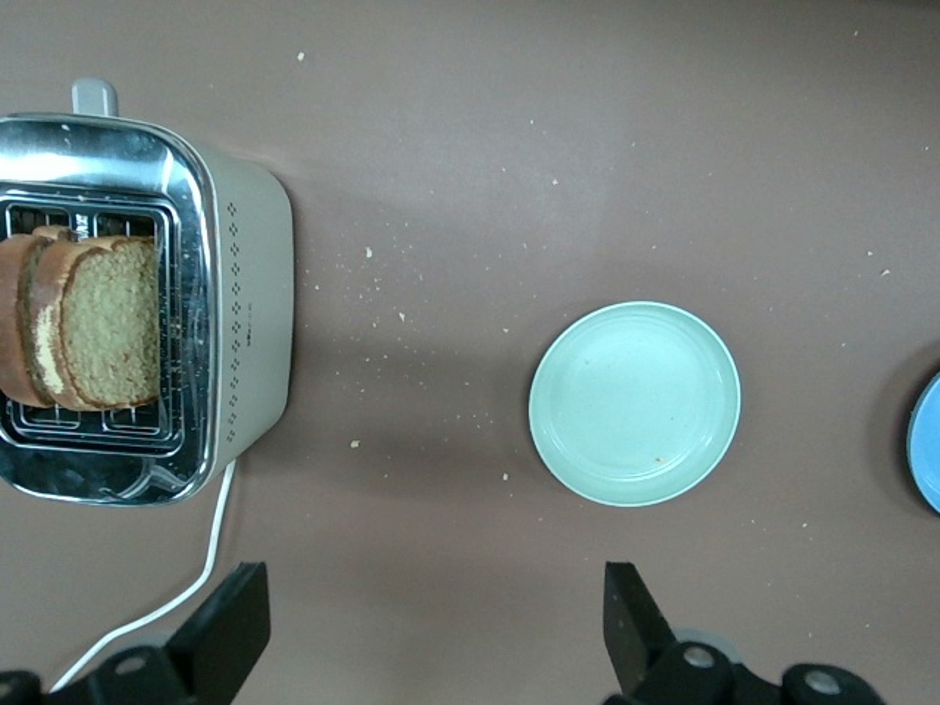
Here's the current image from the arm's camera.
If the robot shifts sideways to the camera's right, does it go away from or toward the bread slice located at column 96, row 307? away from
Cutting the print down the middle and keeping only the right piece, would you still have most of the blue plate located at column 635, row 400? yes
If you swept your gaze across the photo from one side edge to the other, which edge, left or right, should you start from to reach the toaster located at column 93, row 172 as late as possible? right
